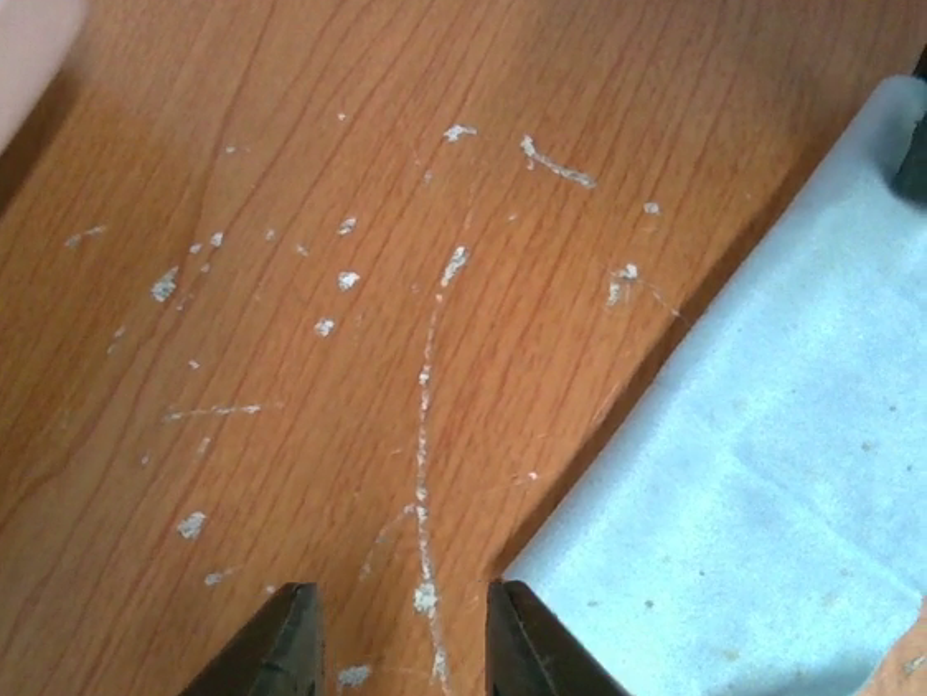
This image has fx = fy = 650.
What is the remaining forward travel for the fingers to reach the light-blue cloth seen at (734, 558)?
31 mm
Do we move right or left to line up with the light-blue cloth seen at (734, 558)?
right
